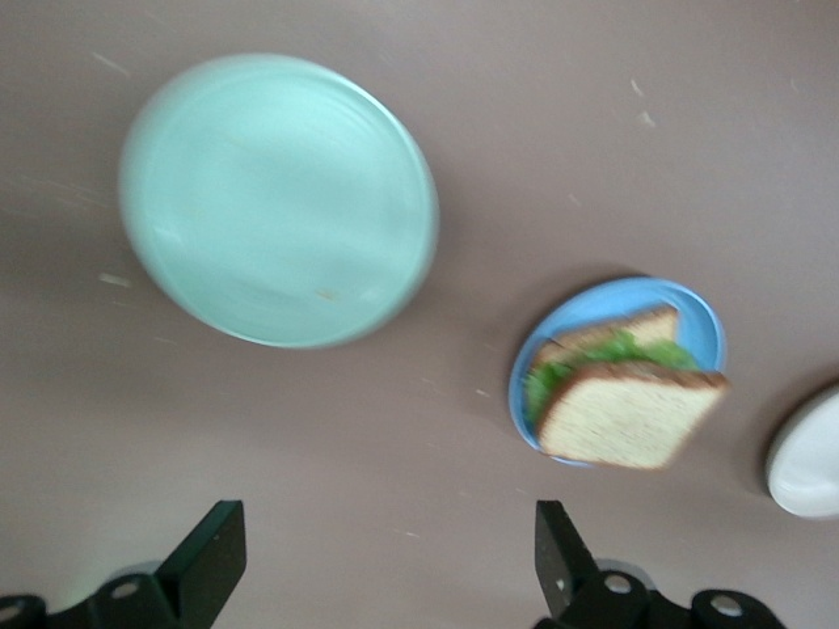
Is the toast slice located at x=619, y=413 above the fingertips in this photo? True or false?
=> True.
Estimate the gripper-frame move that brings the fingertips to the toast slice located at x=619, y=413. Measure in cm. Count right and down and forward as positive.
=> 17.4, 3.9, 25.8
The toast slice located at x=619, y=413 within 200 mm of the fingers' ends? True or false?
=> False.
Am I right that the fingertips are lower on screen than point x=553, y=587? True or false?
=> False.
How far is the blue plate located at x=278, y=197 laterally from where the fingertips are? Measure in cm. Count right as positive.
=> -9.3
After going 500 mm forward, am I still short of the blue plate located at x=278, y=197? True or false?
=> False.
